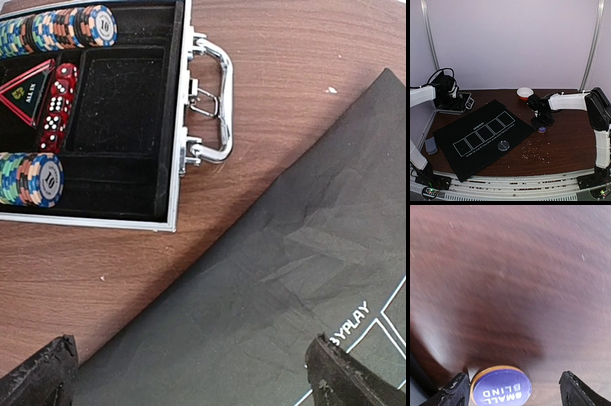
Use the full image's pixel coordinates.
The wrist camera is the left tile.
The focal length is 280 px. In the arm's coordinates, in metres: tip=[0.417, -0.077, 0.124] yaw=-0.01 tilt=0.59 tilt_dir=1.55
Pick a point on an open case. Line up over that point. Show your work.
Open case: at (177, 118)
Spot straight below the gripper: (192, 307)
Offset right in the picture ~ -0.009 m
Offset up in the picture ~ 0.128 m
Picture right, in the arm's axes = (cos(yaw), sin(yaw)) = (cos(-0.01), sin(-0.01)) = (1.000, -0.010)
Picture up, in the arm's axes = (-sin(yaw), cos(yaw)) = (0.010, 1.000)
Move = offset right * picture right + offset up * picture up = -0.009 * (1.000, -0.010) + 0.128 * (0.010, 1.000) = (-0.008, 0.128) m
Target = tip + move = (0.417, -0.077) + (-0.008, 0.128) = (0.409, 0.051) m
Length of the move = sqrt((-0.008)**2 + 0.128**2) = 0.128 m
Lined up before moving (within 0.02 m)? 0.128 >= 0.02, so no
